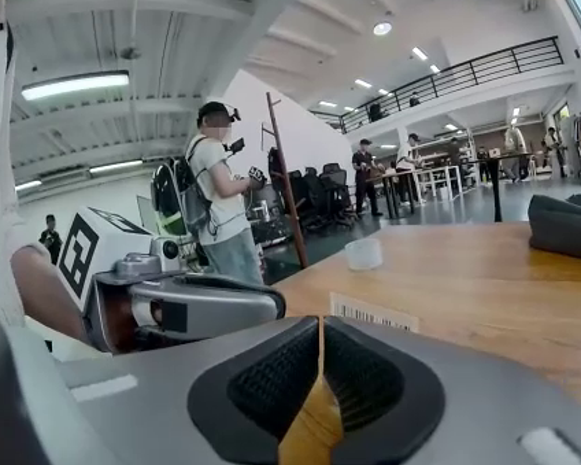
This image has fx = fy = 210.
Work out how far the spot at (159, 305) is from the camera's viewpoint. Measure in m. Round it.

Measured from the camera, the spot at (159, 305) is 0.13 meters away.

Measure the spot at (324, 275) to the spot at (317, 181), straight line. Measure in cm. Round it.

The distance separating the spot at (324, 275) and the spot at (317, 181) is roughly 290 centimeters.

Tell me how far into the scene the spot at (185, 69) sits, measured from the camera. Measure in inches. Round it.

The spot at (185, 69) is at a depth of 82 inches.

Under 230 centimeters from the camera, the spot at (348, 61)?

No.

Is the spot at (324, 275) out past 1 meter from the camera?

No.

